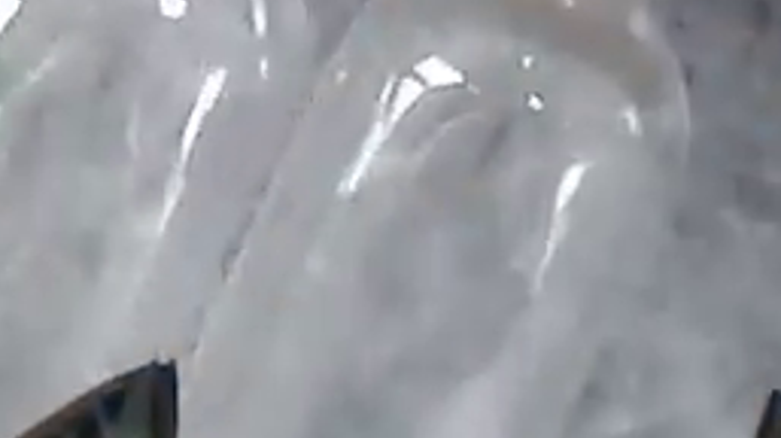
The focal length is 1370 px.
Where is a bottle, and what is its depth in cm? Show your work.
Pixel: (454, 226)
Edges: (248, 242), (574, 399)
Size in the image = √((574 - 248)² + (399 - 242)²) = 362 px
True size ≈ 4.7 cm
Distance = focal length · true size / size in the image = 1370 · 4.7 / 362 = 17.8 cm
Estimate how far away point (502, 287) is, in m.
0.179
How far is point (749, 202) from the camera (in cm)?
17.8
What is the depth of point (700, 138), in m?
0.178
